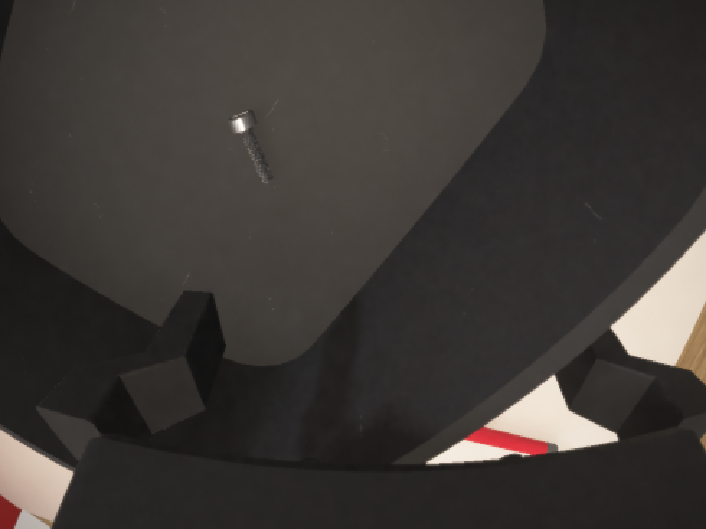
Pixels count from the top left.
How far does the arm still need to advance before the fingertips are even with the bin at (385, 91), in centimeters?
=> about 2.6 cm
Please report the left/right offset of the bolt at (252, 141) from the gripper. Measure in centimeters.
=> 4.0 cm to the left
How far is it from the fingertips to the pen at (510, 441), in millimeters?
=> about 137 mm
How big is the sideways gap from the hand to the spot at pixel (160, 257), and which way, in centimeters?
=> 8.3 cm to the left
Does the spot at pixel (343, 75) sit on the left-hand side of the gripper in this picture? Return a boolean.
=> true
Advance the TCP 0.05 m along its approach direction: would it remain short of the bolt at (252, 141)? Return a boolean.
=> false
